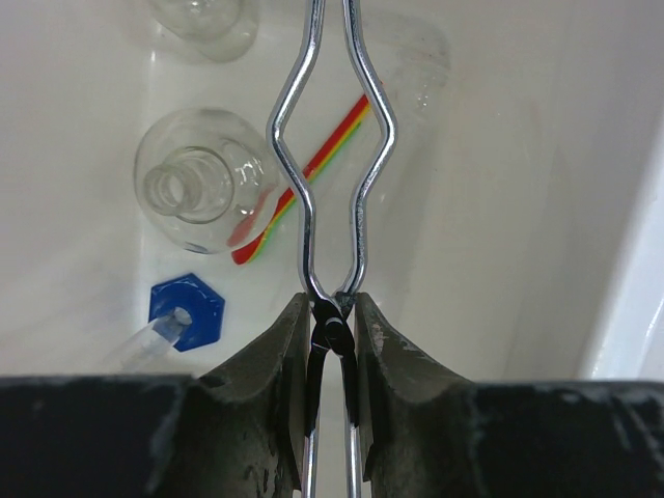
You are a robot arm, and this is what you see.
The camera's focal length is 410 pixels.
Going straight from the white tub at x=498, y=208 to the point at x=240, y=291 covers 17.9 cm.
The picture puts the blue-capped tube at x=188, y=312 at a depth of 27.8 cm.
The actual distance between the blue-capped tube at x=188, y=312 and the point at x=326, y=478 is close to 16.4 cm.
Seen from the camera, the point at x=495, y=187 lies at a depth of 25.1 cm.
